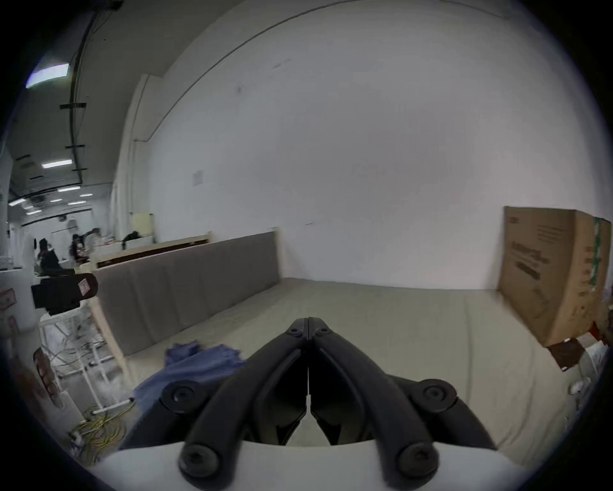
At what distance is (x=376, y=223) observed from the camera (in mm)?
1016

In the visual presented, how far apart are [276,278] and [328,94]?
4.563 feet

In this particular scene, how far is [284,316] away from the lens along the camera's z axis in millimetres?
795

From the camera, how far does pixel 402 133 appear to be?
0.831m

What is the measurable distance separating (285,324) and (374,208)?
0.794 metres

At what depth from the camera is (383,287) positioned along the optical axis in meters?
1.026

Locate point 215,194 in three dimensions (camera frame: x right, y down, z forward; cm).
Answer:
(-94.1, -53.0, 167.1)

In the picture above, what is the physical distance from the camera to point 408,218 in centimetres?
92.2

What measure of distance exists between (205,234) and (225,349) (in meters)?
1.543

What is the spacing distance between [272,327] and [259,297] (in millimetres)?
341

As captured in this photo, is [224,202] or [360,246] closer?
[360,246]

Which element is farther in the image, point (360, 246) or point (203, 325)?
point (360, 246)

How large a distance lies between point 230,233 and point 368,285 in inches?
51.01

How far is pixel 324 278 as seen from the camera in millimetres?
1244

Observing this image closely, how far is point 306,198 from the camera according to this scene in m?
1.208

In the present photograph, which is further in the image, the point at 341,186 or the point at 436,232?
the point at 341,186

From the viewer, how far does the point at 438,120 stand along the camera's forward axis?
0.699 meters

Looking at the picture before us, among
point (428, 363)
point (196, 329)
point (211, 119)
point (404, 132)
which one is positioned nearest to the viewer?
point (428, 363)

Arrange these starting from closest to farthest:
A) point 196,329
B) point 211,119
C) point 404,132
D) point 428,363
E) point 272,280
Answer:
point 428,363
point 196,329
point 404,132
point 272,280
point 211,119

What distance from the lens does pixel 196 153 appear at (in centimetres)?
175.1

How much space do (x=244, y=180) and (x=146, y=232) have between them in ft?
10.374

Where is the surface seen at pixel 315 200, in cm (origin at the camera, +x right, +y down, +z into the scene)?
(6.1, -30.0, 117.5)

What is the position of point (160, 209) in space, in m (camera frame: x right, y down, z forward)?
(-2.654, -0.661, 2.552)
